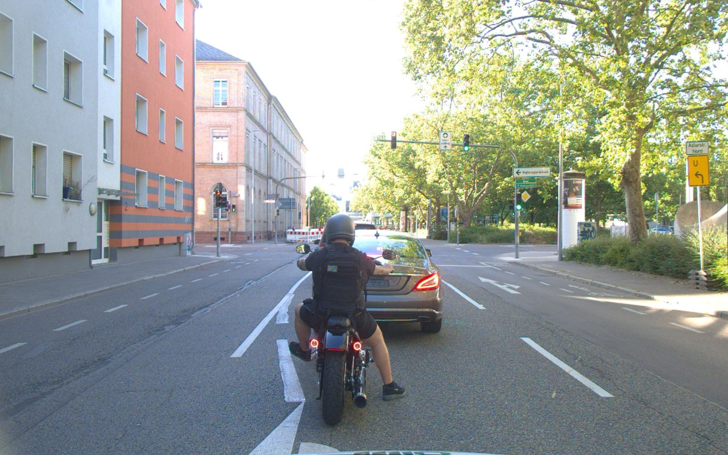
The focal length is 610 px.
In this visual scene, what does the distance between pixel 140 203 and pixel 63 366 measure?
18.6 meters

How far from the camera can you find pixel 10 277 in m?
15.1

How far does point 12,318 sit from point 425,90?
1520 cm

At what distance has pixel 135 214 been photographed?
23.0 metres

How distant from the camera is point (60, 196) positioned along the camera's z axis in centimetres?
1727

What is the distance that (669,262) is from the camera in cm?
1726

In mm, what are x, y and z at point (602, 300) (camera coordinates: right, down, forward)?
(5042, 1598, 13295)

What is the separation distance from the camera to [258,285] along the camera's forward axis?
52.3 ft

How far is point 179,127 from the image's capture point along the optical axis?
29458 millimetres

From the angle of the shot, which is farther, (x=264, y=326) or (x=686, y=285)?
(x=686, y=285)

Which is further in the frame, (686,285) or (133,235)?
(133,235)

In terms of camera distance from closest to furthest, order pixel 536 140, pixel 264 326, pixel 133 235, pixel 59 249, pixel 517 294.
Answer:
1. pixel 264 326
2. pixel 517 294
3. pixel 59 249
4. pixel 133 235
5. pixel 536 140

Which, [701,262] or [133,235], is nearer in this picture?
[701,262]

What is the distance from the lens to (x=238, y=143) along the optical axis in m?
48.1

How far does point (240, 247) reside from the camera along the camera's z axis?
40229mm

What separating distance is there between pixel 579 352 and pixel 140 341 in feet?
19.0

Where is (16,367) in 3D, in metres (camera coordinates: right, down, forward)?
(-3.98, 1.54, 6.90)

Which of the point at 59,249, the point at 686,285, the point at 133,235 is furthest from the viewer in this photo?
the point at 133,235

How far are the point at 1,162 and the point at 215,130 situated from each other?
33915 millimetres

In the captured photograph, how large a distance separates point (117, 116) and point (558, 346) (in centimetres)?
1836

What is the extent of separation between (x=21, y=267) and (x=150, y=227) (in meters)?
9.20

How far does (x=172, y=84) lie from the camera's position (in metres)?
27.5

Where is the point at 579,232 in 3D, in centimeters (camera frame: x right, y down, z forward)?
(934, 39, 2729)
